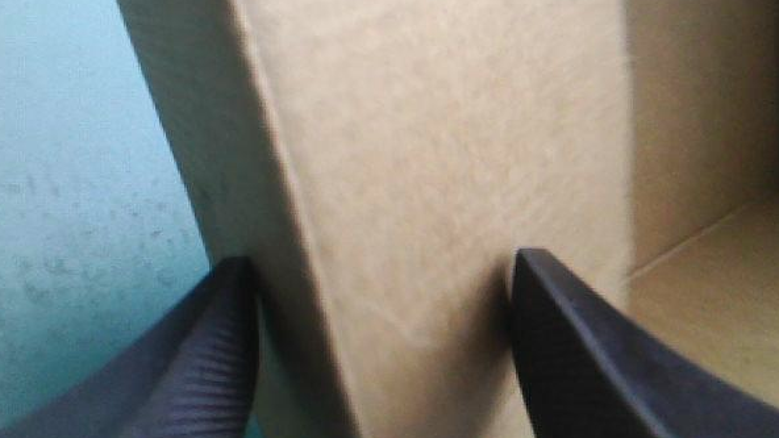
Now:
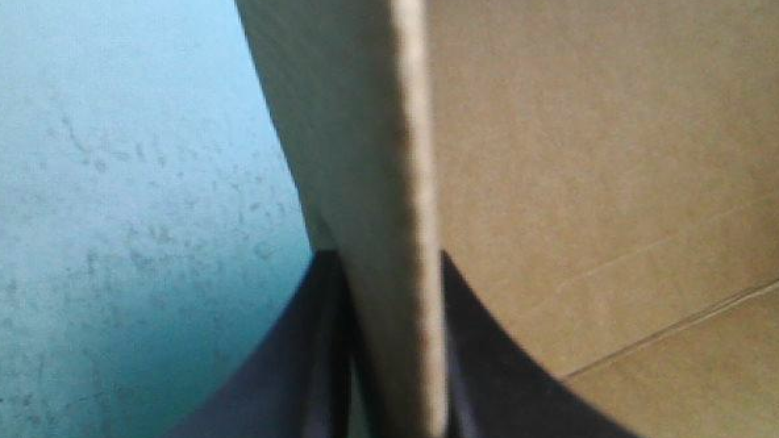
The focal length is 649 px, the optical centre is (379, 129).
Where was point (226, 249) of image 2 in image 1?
[127, 276]
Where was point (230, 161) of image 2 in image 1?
[129, 188]
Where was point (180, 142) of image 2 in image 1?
[75, 172]
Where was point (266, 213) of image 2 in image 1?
[168, 240]
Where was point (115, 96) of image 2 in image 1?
[4, 128]
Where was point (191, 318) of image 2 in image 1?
[90, 349]
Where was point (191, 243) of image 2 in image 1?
[89, 274]
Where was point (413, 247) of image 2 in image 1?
moved
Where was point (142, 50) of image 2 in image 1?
[33, 81]
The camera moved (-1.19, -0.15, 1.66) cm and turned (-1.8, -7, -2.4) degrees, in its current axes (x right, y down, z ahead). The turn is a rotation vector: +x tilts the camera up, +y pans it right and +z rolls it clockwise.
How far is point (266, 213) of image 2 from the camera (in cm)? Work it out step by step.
Match in image 1: (168, 240)
Lens distortion: small
Without the rotation = (168, 240) rotated by (1.8, 7, 2.4) degrees = (250, 209)
Parallax in x = 250 - 266 = -16 px
Pixels from centre = 250 - 379 = -129 px
Depth = (focal length * move right - pixels from centre * move ahead) / parallax = (649 * (-1.19) - (-129) * 1.66) / (-16) = (-772.31 - (-214.14)) / (-16) = -558.17 / (-16) = 34.9 cm
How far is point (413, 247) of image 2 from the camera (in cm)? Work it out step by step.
Match in image 1: it moved, so can't triangulate
Depth by eye: about 7.4 cm
